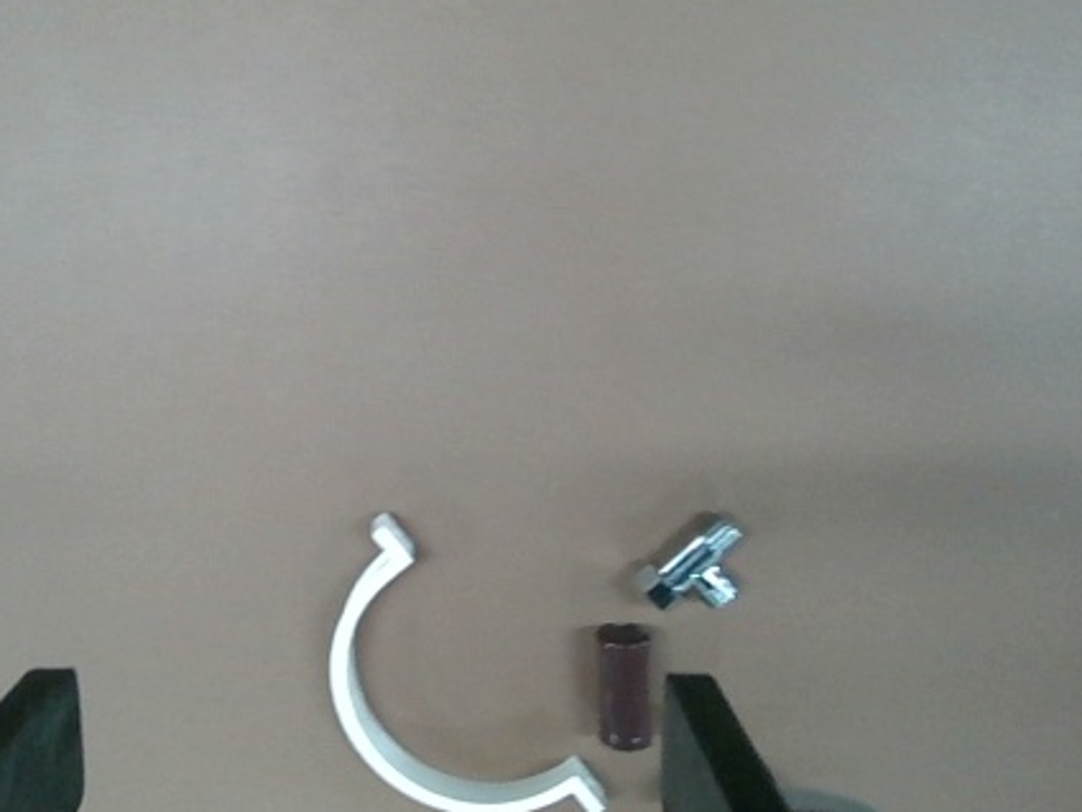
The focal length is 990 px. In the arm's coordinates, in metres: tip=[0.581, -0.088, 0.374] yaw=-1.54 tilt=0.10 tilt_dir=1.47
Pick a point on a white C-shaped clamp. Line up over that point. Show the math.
White C-shaped clamp: at (473, 797)
Where the gripper would land: (482, 417)
Offset right in the image: about -0.008 m
Offset up in the image: about -0.216 m
Image right, in the arm's axes = (cos(yaw), sin(yaw)) = (cos(-1.54), sin(-1.54)) = (0.031, -1.000)
Image up, in the arm's axes = (-sin(yaw), cos(yaw)) = (1.000, 0.031)
Move = offset right * image right + offset up * image up = -0.008 * (0.031, -1.000) + (-0.216) * (1.000, 0.031) = (-0.216, 0.001) m
Target = tip + move = (0.581, -0.088) + (-0.216, 0.001) = (0.365, -0.087) m
Distance to move = sqrt((-0.216)^2 + 0.001^2) = 0.216 m
Lined up to begin with (within 0.02 m)? 0.216 >= 0.02, so no
